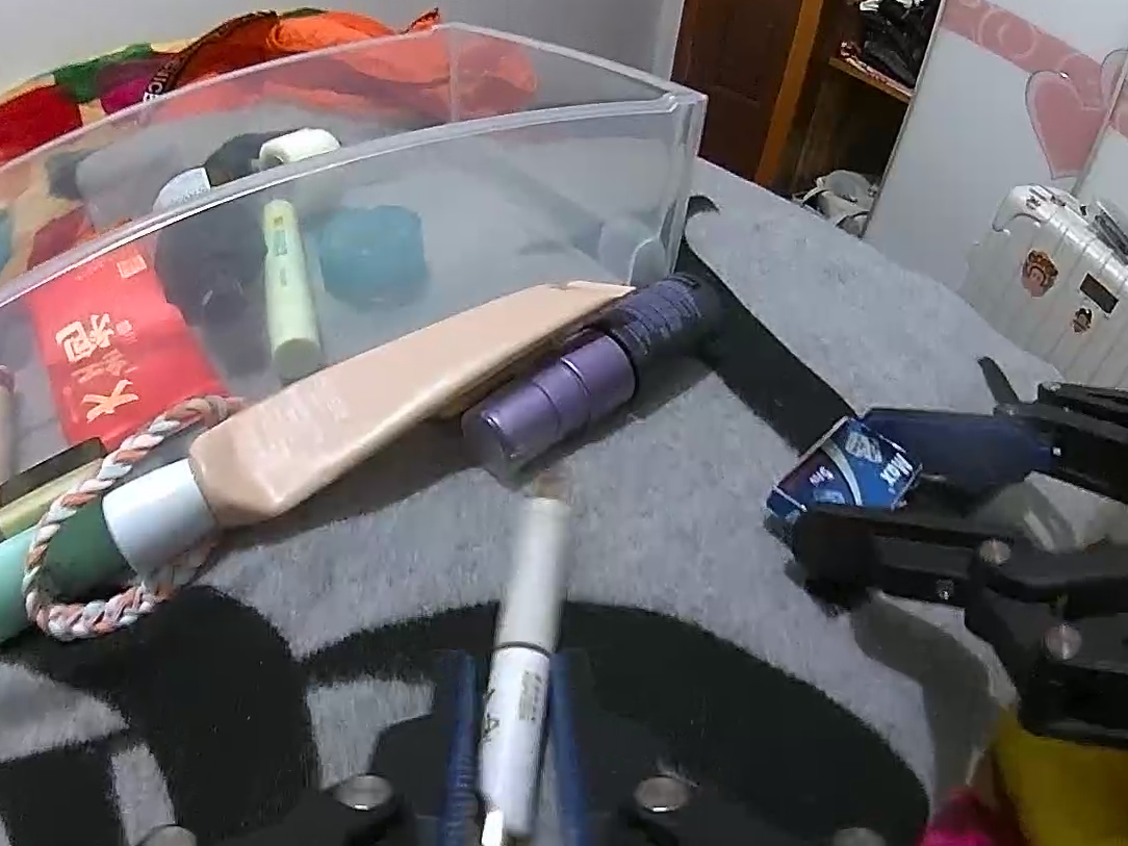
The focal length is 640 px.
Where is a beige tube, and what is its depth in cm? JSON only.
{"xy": [287, 445], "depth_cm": 14.1}
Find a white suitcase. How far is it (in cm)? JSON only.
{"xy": [1045, 281], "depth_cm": 50.8}
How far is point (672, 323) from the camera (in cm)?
17.1
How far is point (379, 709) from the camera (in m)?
0.122
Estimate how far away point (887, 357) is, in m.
0.215
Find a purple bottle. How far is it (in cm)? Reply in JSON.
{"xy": [658, 324], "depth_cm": 16.9}
